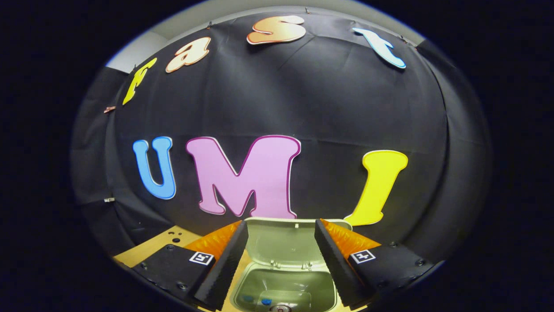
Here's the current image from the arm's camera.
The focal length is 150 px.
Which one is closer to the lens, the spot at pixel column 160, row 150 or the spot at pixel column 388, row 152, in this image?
the spot at pixel column 388, row 152

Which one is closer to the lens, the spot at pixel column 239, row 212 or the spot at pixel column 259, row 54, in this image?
the spot at pixel column 259, row 54

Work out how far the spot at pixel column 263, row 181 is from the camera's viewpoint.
about 379 mm

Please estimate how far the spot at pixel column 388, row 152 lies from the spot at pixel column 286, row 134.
about 280 mm

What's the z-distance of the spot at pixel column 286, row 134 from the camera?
about 347 mm

